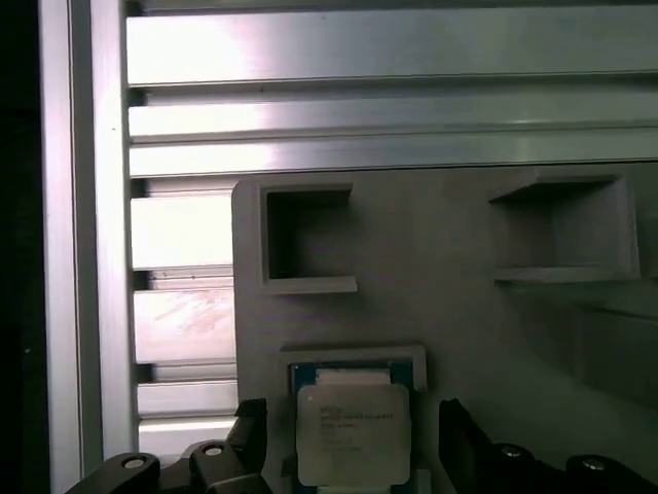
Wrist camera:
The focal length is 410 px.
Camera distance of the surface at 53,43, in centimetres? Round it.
17
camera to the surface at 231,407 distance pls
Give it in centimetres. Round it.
17
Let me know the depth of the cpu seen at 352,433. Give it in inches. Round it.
6
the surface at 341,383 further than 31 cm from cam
Nope.
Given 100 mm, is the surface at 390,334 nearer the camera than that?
Nope.
